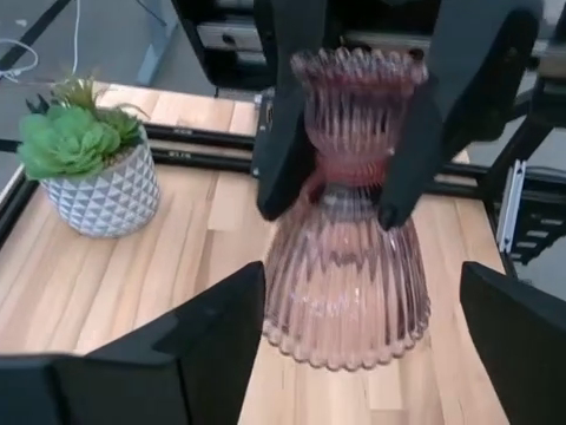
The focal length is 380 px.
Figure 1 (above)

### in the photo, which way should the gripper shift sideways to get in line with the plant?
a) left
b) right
a

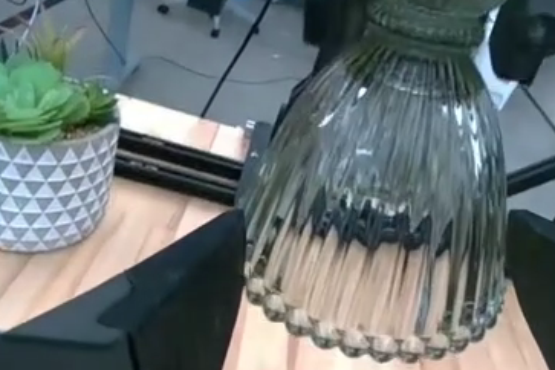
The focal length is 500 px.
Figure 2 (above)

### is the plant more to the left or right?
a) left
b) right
a

